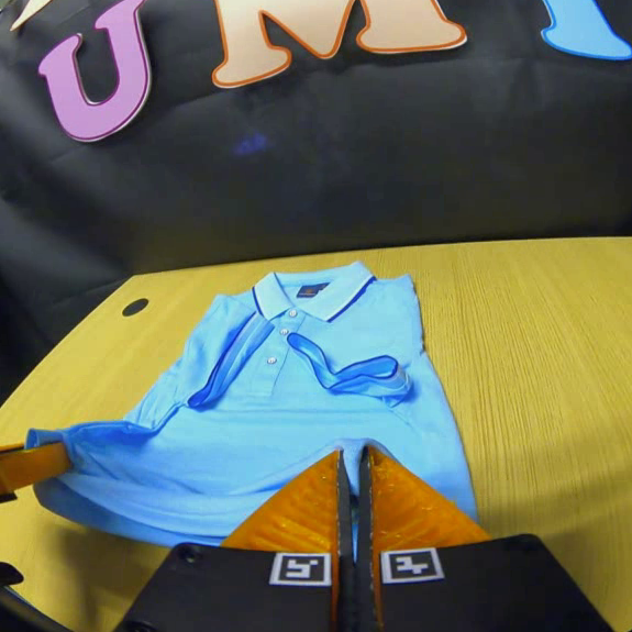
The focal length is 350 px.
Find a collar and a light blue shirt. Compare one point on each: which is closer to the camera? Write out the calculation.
Collar: pixel (348, 277), depth ≈ 47.2 cm
Light blue shirt: pixel (300, 379), depth ≈ 33.1 cm
Comparison: 33.1 < 47.2
Answer: light blue shirt
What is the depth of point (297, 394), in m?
0.32
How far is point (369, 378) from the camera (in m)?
0.28
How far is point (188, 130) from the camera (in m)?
0.43
